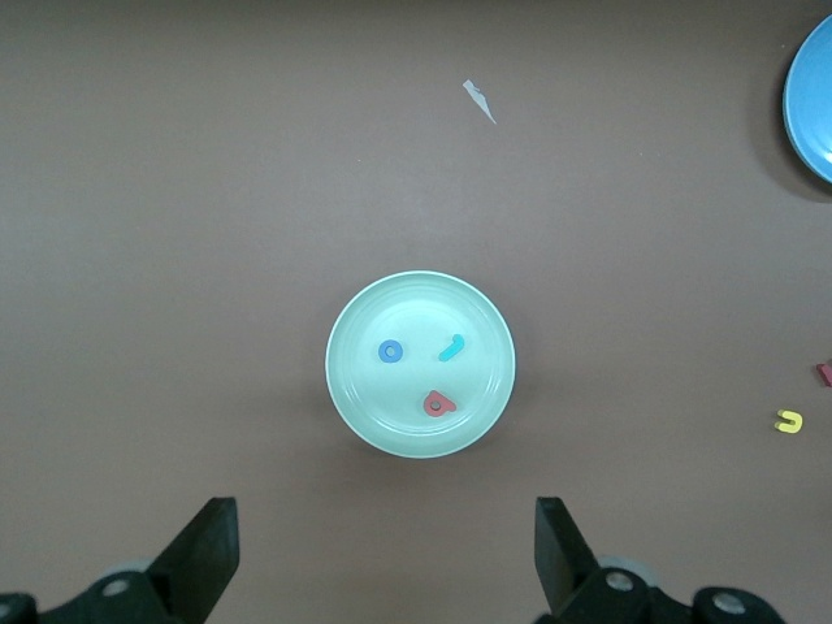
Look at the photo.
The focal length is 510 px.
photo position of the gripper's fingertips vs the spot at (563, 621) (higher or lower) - Higher
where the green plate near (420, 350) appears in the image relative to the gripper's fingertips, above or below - Above
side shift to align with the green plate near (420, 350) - Right by 1.0 cm
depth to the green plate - 54.3 cm
